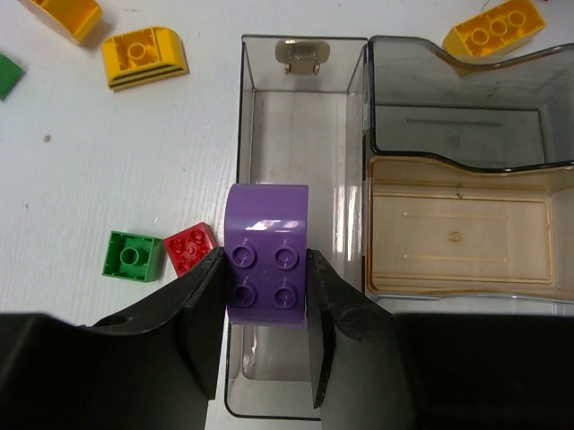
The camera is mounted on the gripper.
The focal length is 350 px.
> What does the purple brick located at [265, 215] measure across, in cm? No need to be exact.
3 cm or so.
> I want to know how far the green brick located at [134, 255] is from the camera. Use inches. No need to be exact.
About 10 in.
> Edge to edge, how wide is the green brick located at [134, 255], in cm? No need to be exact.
roughly 4 cm
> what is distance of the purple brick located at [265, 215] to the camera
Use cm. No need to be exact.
13 cm.
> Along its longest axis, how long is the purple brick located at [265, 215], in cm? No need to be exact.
Roughly 6 cm.
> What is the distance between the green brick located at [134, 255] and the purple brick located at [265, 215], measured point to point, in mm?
Just about 159 mm.
